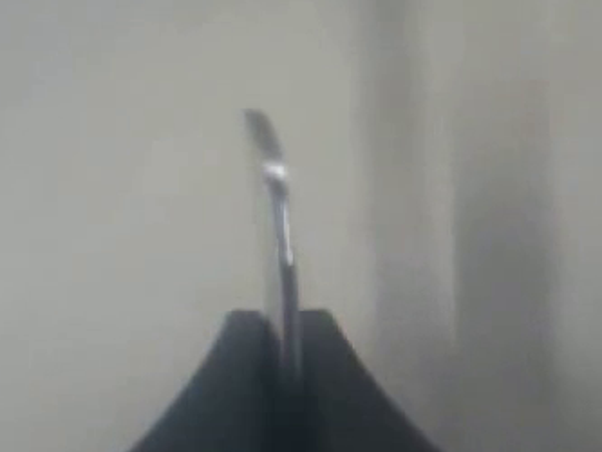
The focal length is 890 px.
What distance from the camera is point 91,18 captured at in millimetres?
217

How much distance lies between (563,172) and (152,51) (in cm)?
10.5

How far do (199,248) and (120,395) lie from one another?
3.7cm

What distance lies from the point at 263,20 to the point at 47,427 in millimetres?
104

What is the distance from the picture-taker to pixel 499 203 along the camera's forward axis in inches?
5.28

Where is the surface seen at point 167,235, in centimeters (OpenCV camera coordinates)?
(-2.8, 0.2, 18.6)

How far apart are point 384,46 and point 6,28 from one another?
13.6 cm

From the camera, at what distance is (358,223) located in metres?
0.152

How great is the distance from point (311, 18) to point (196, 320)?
0.063 metres

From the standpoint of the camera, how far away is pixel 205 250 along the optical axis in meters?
0.177

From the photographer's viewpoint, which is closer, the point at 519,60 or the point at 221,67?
the point at 519,60

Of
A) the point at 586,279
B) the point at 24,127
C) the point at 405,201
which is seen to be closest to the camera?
the point at 586,279

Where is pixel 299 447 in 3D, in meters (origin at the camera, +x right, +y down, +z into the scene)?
(0.000, 0.023, 0.094)

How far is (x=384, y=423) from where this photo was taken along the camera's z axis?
88 mm

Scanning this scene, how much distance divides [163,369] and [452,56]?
8.6 cm

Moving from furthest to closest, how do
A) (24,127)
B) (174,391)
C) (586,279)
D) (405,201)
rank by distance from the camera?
(24,127) > (174,391) > (405,201) > (586,279)

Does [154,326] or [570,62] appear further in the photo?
[154,326]

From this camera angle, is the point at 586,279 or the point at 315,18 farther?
the point at 315,18

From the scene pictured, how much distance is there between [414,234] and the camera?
0.144m

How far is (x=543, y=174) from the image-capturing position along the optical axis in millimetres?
130

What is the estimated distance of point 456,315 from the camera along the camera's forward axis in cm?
13.7

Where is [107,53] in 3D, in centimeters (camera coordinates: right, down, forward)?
(-4.6, -4.1, 21.0)

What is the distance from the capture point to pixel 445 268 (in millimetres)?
139
